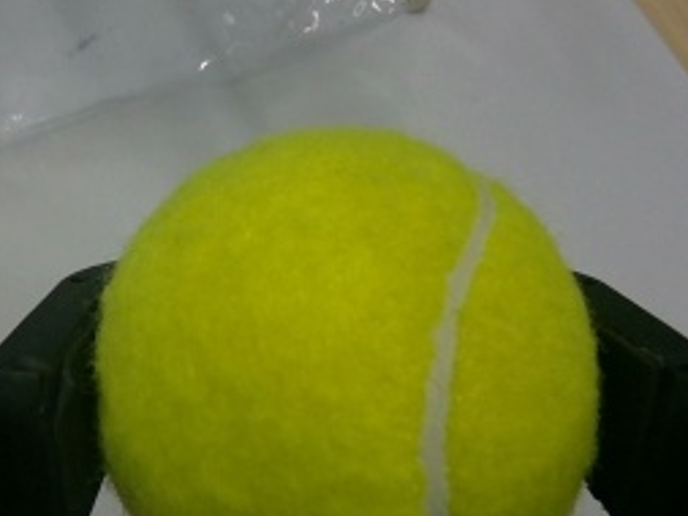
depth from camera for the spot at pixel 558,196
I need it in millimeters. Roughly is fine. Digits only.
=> 277
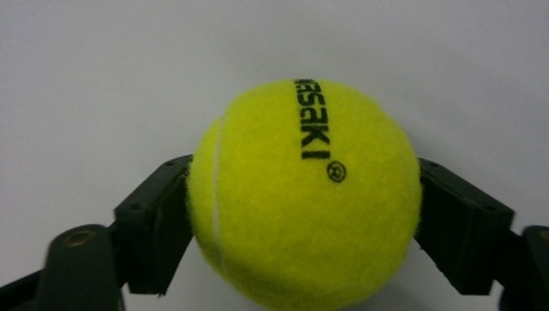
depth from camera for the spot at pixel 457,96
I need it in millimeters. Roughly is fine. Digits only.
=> 125
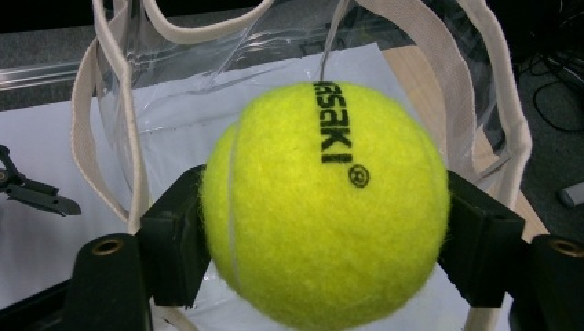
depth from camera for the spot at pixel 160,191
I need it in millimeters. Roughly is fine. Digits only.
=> 319
